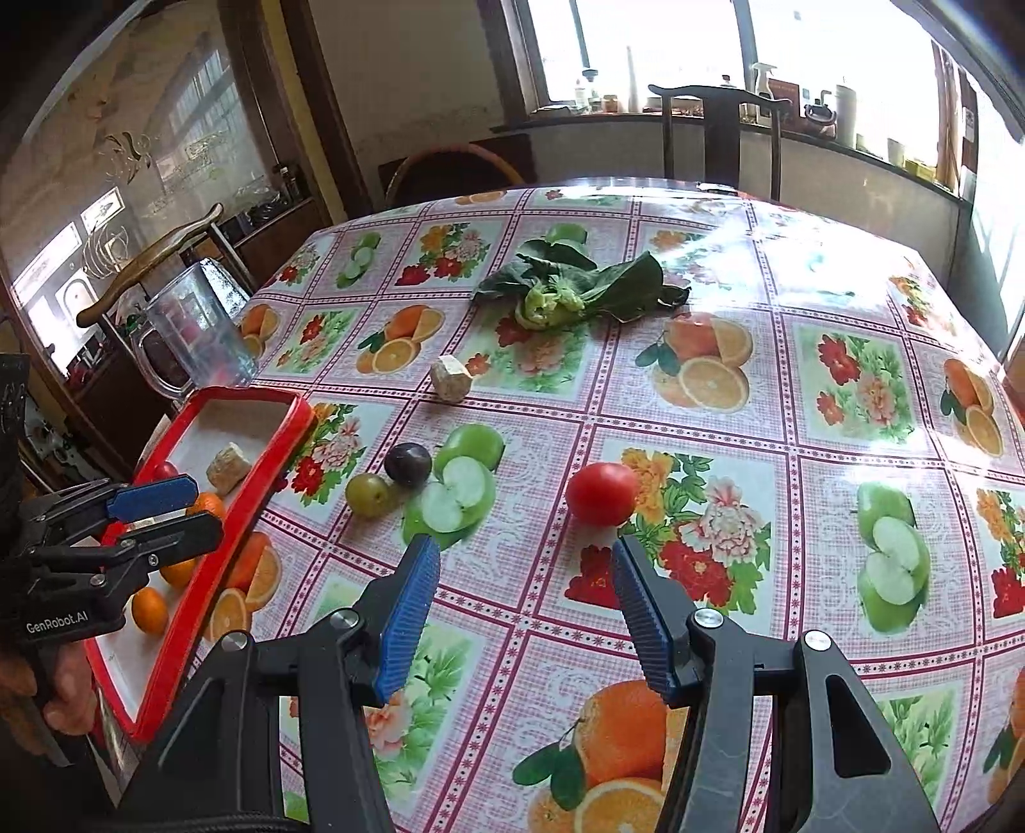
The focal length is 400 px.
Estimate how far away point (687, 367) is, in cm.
24.0
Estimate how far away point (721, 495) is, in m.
0.18
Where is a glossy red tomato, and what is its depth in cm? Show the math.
Pixel: (603, 490)
Edge pixels: (566, 494), (637, 494)
Span in pixels = 637 - 566 = 71 px
Actual span: about 3.3 cm
Distance from the camera = focal length * actual span / span in pixels = 400 * 3.3 / 71 = 18.6 cm
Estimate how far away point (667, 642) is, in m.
0.07
